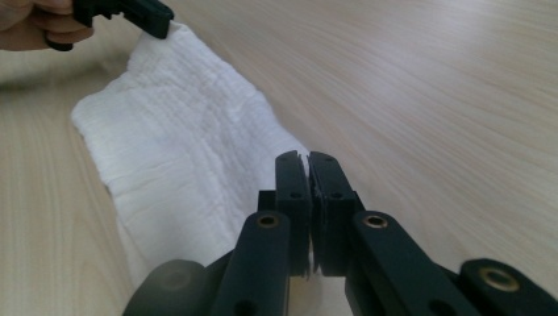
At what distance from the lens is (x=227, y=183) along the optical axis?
0.640 feet

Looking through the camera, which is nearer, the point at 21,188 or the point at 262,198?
the point at 262,198

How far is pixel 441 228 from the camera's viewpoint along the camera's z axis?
0.168m

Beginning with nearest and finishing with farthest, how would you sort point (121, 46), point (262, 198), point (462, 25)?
1. point (262, 198)
2. point (462, 25)
3. point (121, 46)

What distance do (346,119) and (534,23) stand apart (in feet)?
0.787

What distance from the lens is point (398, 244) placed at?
0.201 feet

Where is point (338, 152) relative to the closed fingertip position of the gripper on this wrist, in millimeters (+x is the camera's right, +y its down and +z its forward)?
(36, -11, 102)

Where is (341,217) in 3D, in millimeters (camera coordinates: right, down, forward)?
(17, 16, 76)

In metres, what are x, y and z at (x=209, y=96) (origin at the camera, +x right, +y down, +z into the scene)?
(-0.055, -0.049, 0.231)

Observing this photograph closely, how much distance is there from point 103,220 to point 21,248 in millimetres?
54

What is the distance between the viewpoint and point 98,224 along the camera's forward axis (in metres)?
0.197

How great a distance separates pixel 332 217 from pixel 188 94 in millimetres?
205

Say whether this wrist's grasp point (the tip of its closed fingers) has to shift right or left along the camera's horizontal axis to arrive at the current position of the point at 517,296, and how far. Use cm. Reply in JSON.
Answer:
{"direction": "right", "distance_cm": 3.4}

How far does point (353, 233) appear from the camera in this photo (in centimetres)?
7.0

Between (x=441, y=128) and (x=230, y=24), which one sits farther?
(x=230, y=24)

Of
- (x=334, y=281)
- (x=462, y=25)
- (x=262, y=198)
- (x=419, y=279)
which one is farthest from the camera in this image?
(x=462, y=25)

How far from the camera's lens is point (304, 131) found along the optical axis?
23.3 cm

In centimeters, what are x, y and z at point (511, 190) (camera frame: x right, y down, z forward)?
(14.6, 2.0, 17.8)

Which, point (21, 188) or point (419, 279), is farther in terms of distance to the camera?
point (21, 188)

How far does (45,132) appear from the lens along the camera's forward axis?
27.2 cm

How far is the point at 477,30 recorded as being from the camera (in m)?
0.297

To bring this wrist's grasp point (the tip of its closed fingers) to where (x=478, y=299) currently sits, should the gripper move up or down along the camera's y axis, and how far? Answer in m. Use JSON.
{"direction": "down", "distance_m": 0.020}

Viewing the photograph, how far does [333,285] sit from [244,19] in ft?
1.135

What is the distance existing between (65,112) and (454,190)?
13.94 inches

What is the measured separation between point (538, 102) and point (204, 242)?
0.271 meters

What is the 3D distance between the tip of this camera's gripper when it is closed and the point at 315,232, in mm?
32

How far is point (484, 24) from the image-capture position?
0.304m
